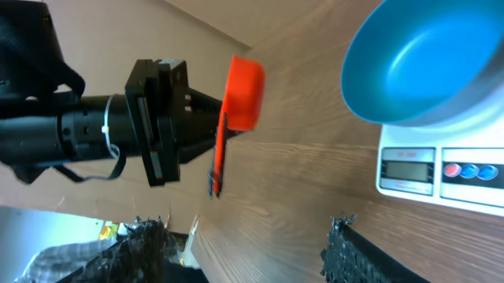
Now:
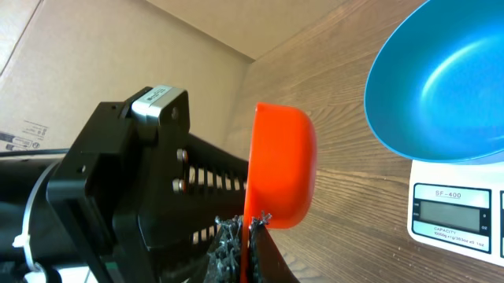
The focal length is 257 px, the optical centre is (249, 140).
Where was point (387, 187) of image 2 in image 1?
[362, 154]
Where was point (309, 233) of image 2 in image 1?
[298, 199]
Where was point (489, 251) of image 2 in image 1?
[432, 194]
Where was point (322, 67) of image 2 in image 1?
[312, 53]
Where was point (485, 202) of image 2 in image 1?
[431, 157]
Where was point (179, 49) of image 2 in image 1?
[179, 37]
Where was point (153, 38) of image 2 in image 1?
[154, 27]
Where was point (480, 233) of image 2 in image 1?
[426, 181]
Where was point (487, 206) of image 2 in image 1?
[432, 160]
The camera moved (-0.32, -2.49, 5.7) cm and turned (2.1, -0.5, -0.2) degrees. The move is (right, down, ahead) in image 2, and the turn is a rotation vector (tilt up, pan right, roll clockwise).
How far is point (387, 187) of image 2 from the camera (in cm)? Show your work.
Match in image 1: (362, 154)
Lens distortion: small
Without the rotation = (362, 154) rotated by (-2.1, 0.5, 0.2) degrees = (365, 164)
Shift in y = 164 − 187 = -23 px
Pixels from centre = 164 − 140 = 24 px
Depth = (focal length × move down − pixels from centre × move ahead) / shift = (257 × (-2.49) − 24 × 5.7) / (-23) = (-639.93 − 136.8) / (-23) = -776.73 / (-23) = 33.8 cm
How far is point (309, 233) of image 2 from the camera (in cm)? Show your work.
Match in image 1: (298, 199)
Lens distortion: small
Without the rotation = (298, 199) rotated by (-2.1, 0.5, 0.2) degrees = (301, 209)
Shift in y = 209 − 233 = -24 px
Pixels from centre = 209 − 140 = 69 px
Depth = (focal length × move down − pixels from centre × move ahead) / shift = (257 × (-2.49) − 69 × 5.7) / (-24) = (-639.93 − 393.3) / (-24) = -1033.23 / (-24) = 43.1 cm
